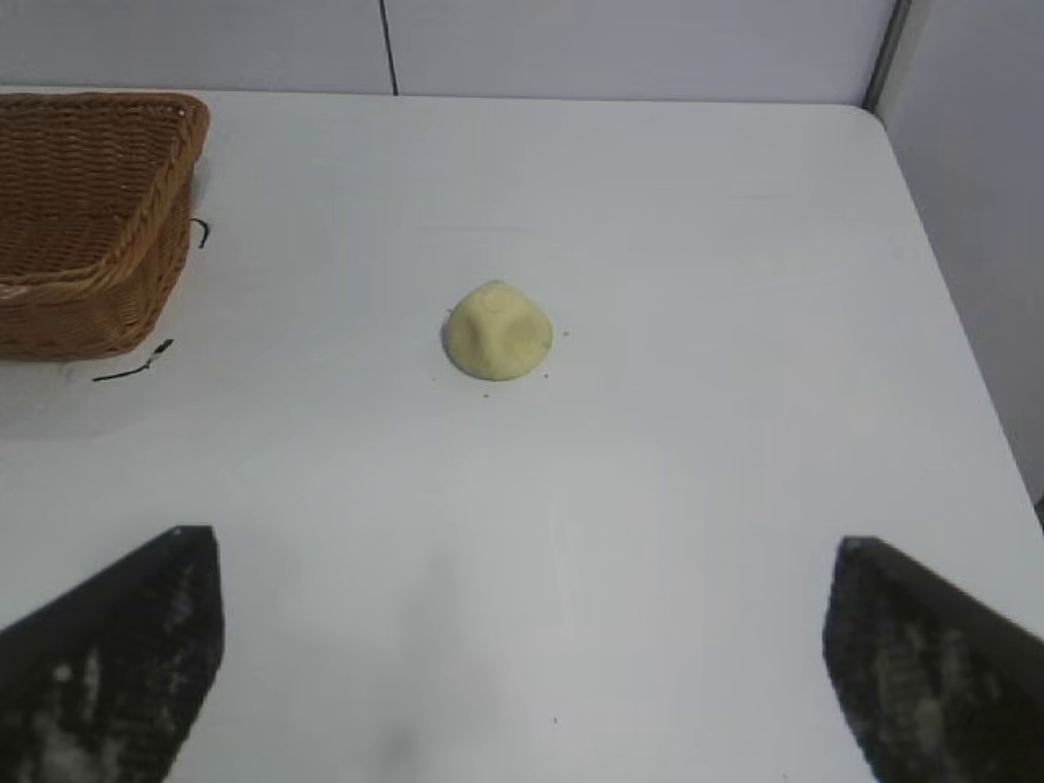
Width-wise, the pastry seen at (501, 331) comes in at 6 centimetres.
